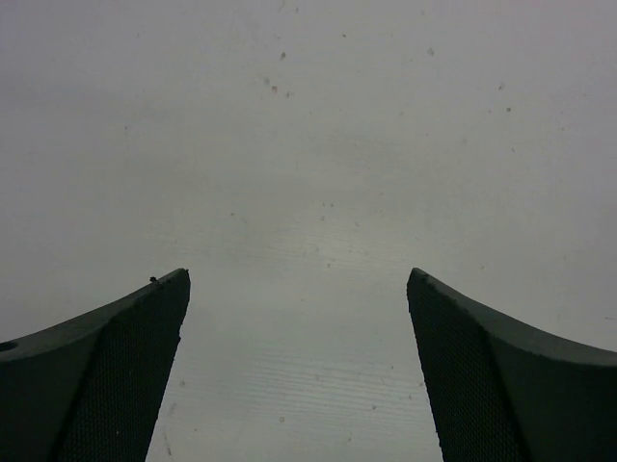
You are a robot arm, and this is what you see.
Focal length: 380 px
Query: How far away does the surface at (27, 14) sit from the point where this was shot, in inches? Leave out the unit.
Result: 13.2
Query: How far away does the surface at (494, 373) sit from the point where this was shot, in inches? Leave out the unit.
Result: 3.1
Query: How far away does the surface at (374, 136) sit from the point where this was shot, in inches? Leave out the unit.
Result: 15.0
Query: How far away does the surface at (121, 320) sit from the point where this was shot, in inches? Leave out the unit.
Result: 3.8
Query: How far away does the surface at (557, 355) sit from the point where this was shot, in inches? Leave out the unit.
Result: 2.7
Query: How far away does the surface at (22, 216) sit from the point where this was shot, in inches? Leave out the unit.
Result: 12.4
